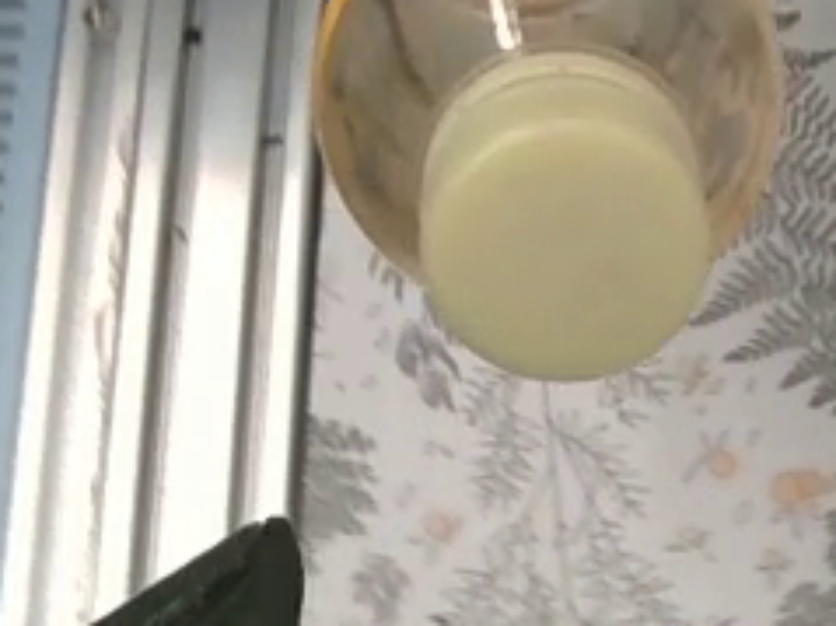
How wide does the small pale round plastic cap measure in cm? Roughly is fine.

Around 3 centimetres

